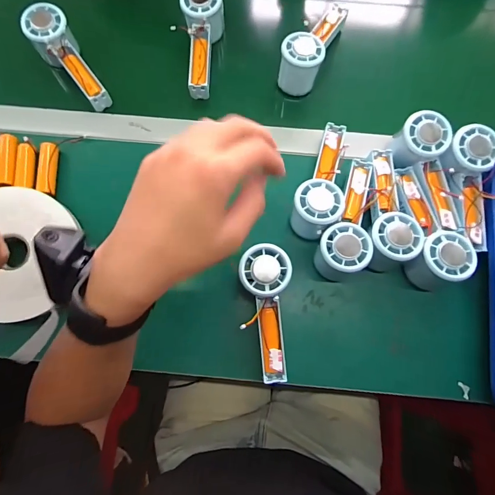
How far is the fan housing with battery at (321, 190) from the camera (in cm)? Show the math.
Edge pixels: (334, 123), (312, 240)
Real size: about 15.0 cm
Apparent size = sqrt((334 - 312)^2 + (240 - 123)^2) = 119 px
Focal length: about 340 px
Distance = focal length * real size / apparent size = 340 * 15.0 / 119 = 42.9 cm
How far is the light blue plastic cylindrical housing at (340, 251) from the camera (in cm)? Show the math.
Edge pixels: (314, 254), (372, 253)
Real size: about 7.0 cm
Apparent size = sqrt((372 - 314)^2 + (254 - 253)^2) = 58 px
Distance = focal length * real size / apparent size = 340 * 7.0 / 58 = 41.0 cm
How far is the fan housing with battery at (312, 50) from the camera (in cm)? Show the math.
Edge pixels: (333, 4), (288, 95)
Real size: about 14.5 cm
Apparent size = sqrt((333 - 288)^2 + (95 - 4)^2) = 102 px
Distance = focal length * real size / apparent size = 340 * 14.5 / 102 = 48.3 cm
